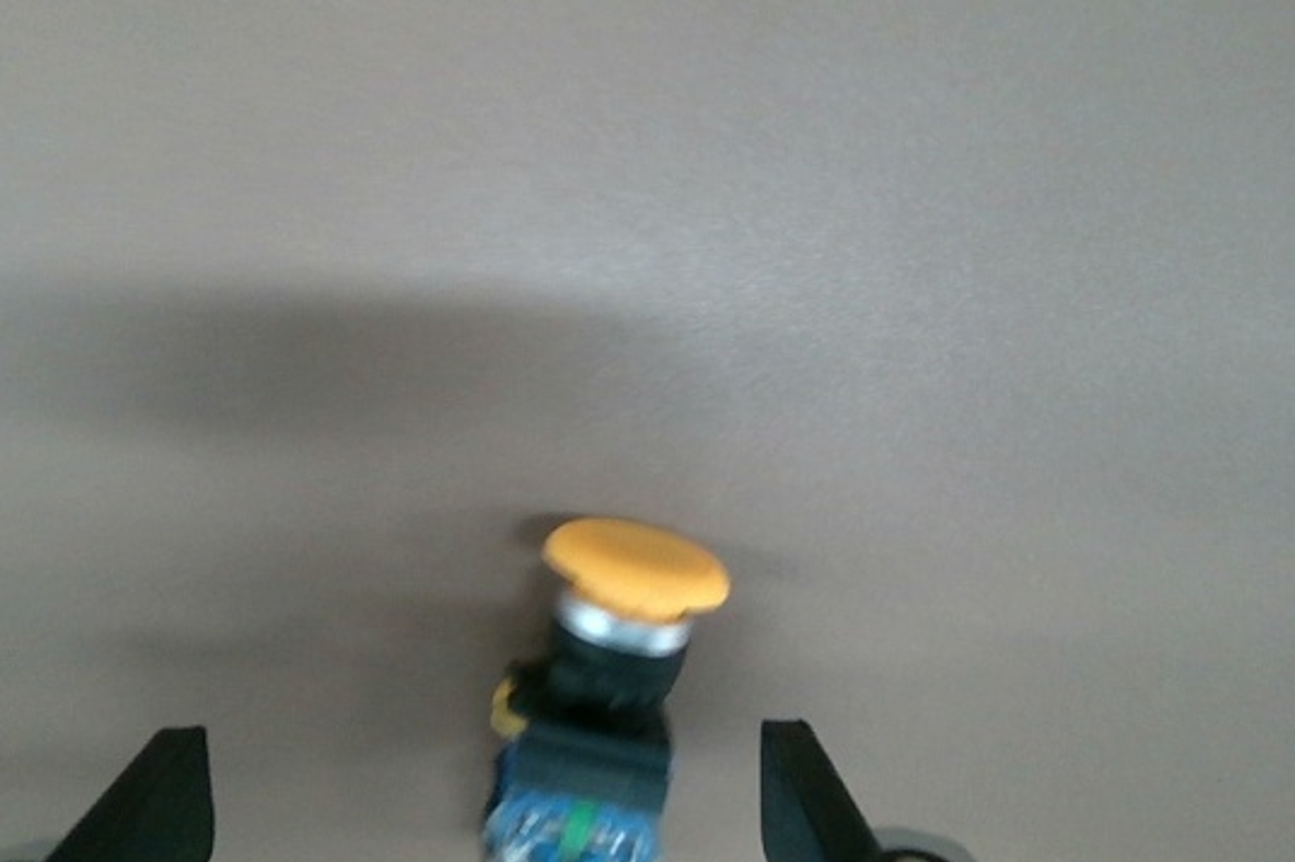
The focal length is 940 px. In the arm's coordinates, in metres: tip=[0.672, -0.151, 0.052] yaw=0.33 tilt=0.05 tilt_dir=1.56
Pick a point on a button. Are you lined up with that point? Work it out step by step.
Button: pixel (605, 723)
Where the gripper would land: (494, 638)
Offset right in the picture ≈ 0.024 m
Offset up in the picture ≈ -0.011 m
Picture right, in the arm's axes = (cos(yaw), sin(yaw)) = (cos(0.33), sin(0.33)) = (0.946, 0.324)
Picture up, in the arm's axes = (-sin(yaw), cos(yaw)) = (-0.324, 0.946)
Move = offset right * picture right + offset up * picture up = 0.024 * (0.946, 0.324) + (-0.011) * (-0.324, 0.946) = (0.026, -0.003) m
New position = tip + move = (0.672, -0.151) + (0.026, -0.003) = (0.698, -0.154) m
Length of the move = sqrt(0.026^2 + (-0.003)^2) = 0.026 m
Lined up (within 0.02 m)? 0.026 >= 0.02, so no
